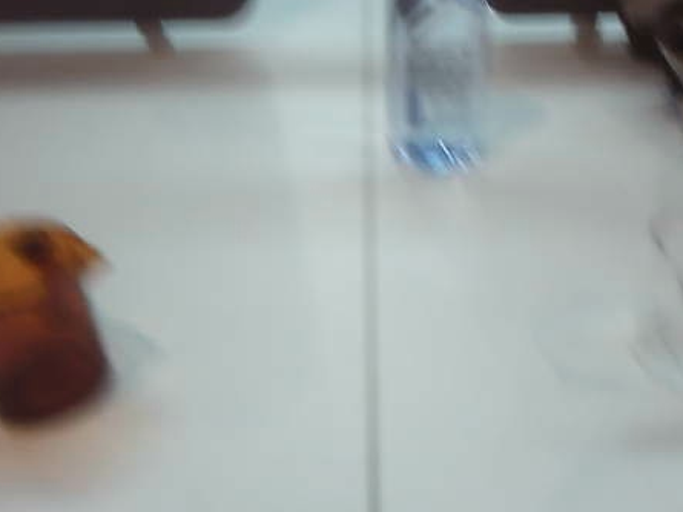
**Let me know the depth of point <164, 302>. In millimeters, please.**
Roughly 351 mm.

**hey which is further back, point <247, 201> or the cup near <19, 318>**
The more distant is point <247, 201>.

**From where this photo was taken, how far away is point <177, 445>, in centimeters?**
It's 27.4 cm away.

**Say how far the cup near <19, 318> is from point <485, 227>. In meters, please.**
About 0.249 m.

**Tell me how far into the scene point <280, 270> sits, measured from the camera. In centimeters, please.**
Somewhere near 37.1 cm.

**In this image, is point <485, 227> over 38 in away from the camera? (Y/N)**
N

